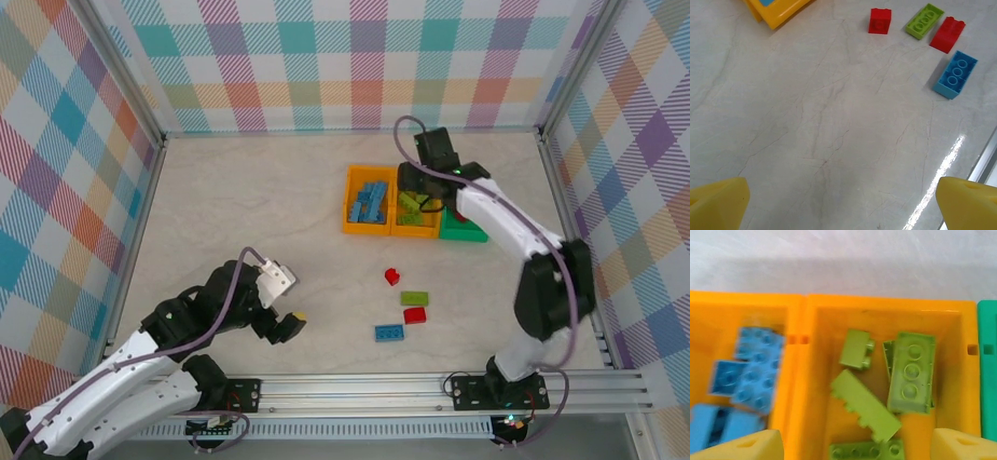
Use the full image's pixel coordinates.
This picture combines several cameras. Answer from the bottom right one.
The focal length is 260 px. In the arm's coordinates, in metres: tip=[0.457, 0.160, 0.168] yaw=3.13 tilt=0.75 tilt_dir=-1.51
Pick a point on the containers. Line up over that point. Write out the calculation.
Containers: pixel (882, 302)
Going straight down, the gripper lands at: (867, 430)
Offset right in the picture: about 0.015 m
Offset up in the picture: about 0.087 m
Picture right, in the arm's axes = (cos(yaw), sin(yaw)) = (cos(3.13), sin(3.13)) = (-1.000, 0.012)
Picture up, in the arm's axes = (-sin(yaw), cos(yaw)) = (-0.012, -1.000)
Move = offset right * picture right + offset up * picture up = 0.015 * (-1.000, 0.012) + 0.087 * (-0.012, -1.000) = (-0.016, -0.087) m
New position = tip + move = (0.457, 0.160) + (-0.016, -0.087) = (0.441, 0.073) m
Distance to move = sqrt((-0.016)^2 + (-0.087)^2) = 0.088 m
Lined up before the move (within 0.02 m)? 0.088 >= 0.02, so no
